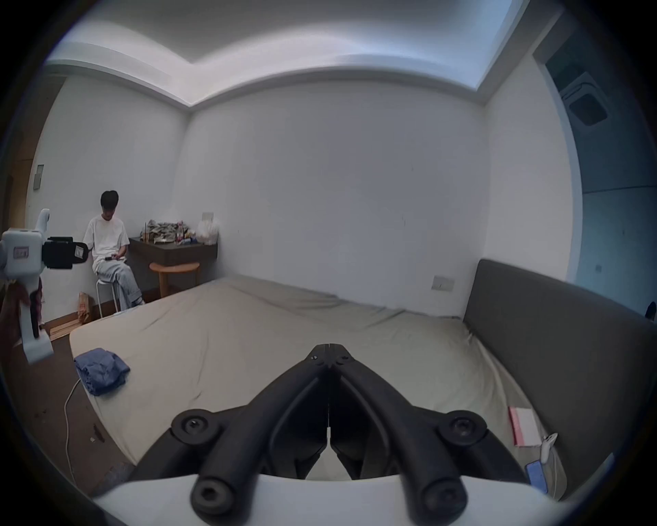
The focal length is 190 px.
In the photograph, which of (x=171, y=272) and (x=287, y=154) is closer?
(x=171, y=272)

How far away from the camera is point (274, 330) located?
0.887 m

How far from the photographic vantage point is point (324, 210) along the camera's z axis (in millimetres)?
1412

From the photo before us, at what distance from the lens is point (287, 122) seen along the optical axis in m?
1.366

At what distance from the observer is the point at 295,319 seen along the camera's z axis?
40.62 inches

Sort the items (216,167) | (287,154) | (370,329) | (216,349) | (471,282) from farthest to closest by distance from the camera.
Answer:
(216,167) → (287,154) → (471,282) → (370,329) → (216,349)

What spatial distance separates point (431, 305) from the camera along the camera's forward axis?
1.330m

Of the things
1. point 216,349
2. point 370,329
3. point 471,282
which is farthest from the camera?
point 471,282

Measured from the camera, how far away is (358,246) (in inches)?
54.96

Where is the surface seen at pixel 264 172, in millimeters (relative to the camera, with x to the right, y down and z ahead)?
(-540, -771, 1476)

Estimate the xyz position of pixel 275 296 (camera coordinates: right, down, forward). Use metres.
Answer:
(-0.367, 0.227, 1.306)

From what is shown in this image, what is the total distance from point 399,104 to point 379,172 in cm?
65.1

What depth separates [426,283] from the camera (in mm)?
1319

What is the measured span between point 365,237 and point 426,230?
45.3 centimetres

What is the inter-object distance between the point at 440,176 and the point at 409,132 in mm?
416

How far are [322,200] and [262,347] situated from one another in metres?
1.087

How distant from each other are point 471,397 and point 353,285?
107.3 cm

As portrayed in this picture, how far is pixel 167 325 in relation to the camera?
681 millimetres

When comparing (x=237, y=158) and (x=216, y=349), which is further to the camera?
(x=237, y=158)

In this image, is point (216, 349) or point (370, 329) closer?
point (216, 349)

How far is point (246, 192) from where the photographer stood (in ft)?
5.054

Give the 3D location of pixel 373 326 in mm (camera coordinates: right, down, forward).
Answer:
(263, 367, 1079)

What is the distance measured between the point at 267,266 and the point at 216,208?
80.4 centimetres
